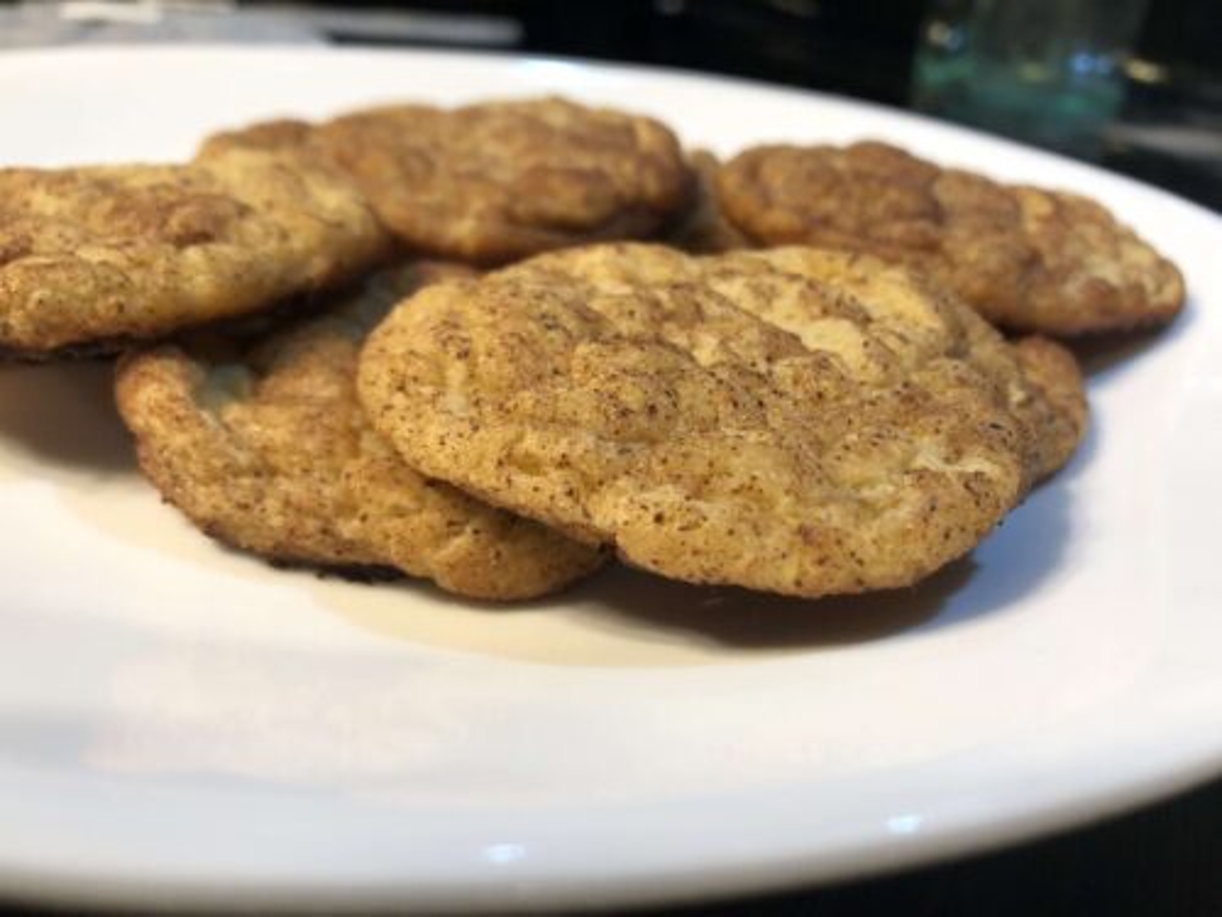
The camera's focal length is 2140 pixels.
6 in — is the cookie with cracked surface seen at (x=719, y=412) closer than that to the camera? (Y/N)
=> N
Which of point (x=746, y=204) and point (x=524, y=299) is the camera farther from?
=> Point (x=746, y=204)
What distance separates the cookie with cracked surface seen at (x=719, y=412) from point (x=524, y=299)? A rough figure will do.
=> 1 in
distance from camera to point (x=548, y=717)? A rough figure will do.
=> 8 in
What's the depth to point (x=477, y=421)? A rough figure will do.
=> 9 in
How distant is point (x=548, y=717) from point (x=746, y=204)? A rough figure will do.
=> 4 in
